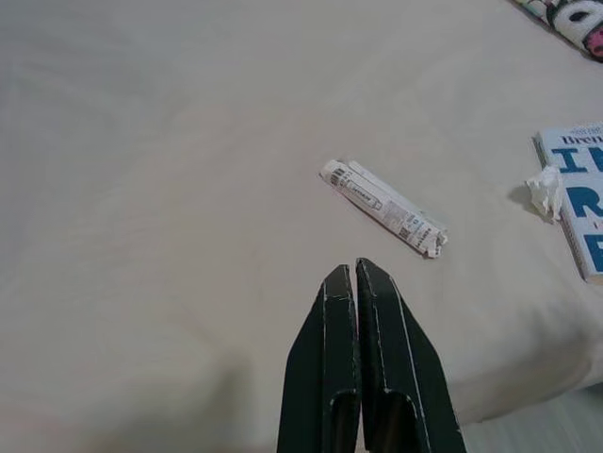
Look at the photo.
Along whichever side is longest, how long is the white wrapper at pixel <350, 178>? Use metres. My estimate is 0.147 metres.
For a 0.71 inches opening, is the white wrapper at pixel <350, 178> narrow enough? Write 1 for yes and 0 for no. 0
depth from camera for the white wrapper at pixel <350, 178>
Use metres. Its depth is about 0.395 metres.
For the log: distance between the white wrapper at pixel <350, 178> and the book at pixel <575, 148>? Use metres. I'd say 0.246 metres.
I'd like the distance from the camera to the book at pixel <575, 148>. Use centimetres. About 40.7 centimetres from the camera.
